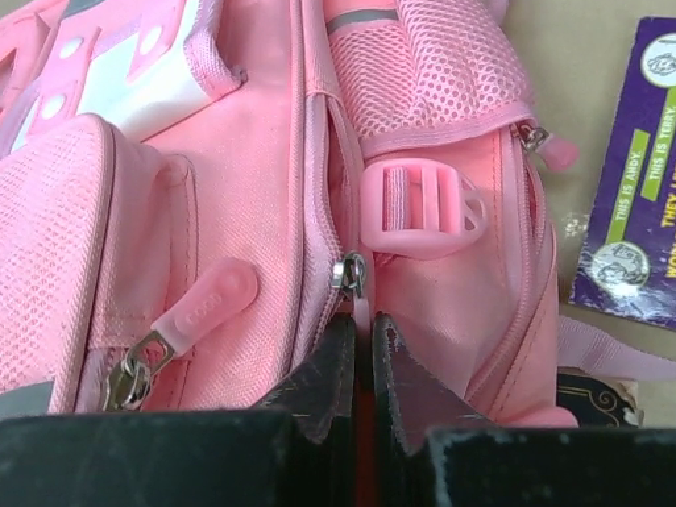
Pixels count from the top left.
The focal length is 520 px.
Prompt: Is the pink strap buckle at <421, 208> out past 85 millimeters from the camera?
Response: yes

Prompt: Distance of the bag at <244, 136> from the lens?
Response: about 165 millimeters

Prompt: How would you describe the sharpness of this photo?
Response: Slightly soft and grainy

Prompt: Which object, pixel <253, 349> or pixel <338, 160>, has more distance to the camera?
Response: pixel <338, 160>

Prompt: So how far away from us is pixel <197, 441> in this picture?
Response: about 33 millimeters

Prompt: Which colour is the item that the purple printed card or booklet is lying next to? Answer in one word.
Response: Pink

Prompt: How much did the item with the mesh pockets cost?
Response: The photo doesn't show a price, so I can't tell what it cost.

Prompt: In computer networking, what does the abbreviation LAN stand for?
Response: Local area network

